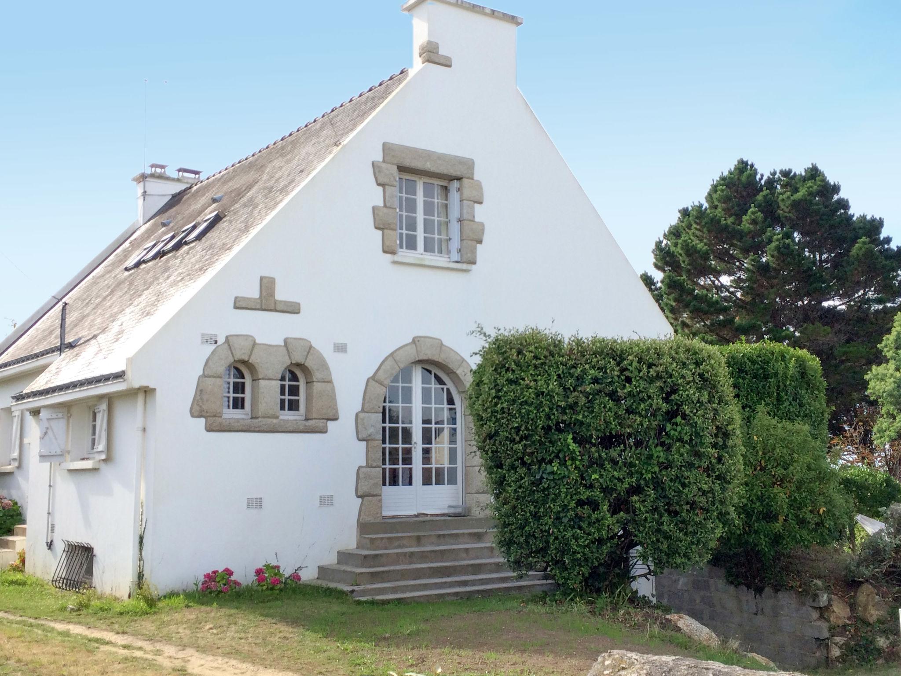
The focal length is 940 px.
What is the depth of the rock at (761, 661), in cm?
938.3
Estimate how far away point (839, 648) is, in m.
12.289
